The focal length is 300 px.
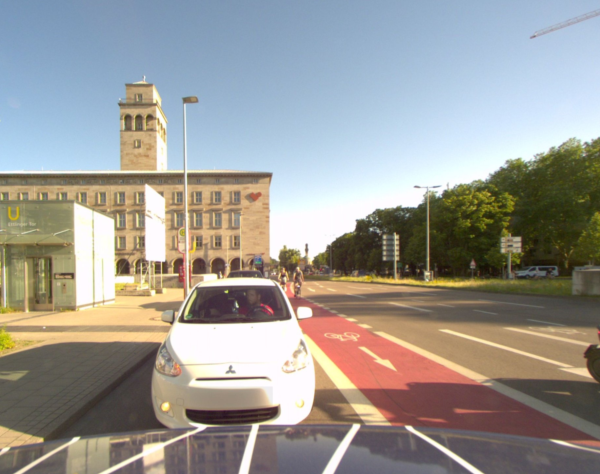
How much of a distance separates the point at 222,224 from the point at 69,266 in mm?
45676

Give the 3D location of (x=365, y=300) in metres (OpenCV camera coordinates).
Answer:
(3.25, 3.36, 15.89)

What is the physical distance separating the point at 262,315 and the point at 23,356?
492 cm

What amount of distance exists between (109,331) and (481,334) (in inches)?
369

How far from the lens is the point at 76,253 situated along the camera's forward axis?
402 inches

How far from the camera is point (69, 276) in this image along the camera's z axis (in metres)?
9.92

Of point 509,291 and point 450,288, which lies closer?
point 509,291

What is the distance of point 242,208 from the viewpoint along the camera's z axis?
5585cm

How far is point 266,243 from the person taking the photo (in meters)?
56.1

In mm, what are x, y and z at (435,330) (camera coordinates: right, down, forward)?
(3509, 2513, 8309)

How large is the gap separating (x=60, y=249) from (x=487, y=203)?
2668 inches

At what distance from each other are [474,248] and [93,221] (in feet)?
199

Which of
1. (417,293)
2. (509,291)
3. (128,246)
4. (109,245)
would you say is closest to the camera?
(109,245)

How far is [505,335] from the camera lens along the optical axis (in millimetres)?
7739

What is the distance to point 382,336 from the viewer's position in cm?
749

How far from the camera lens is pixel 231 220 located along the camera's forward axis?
55.5 metres

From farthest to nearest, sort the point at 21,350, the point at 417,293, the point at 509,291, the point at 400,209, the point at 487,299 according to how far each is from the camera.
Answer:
1. the point at 400,209
2. the point at 417,293
3. the point at 509,291
4. the point at 487,299
5. the point at 21,350

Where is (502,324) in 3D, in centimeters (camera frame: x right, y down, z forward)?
(552, 250, 900)

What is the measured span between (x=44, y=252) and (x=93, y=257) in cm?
178

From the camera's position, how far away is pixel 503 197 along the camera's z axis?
5902 cm

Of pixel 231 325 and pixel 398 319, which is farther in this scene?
pixel 398 319

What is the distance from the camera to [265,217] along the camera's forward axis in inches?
2226

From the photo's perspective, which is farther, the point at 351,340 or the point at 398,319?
the point at 398,319
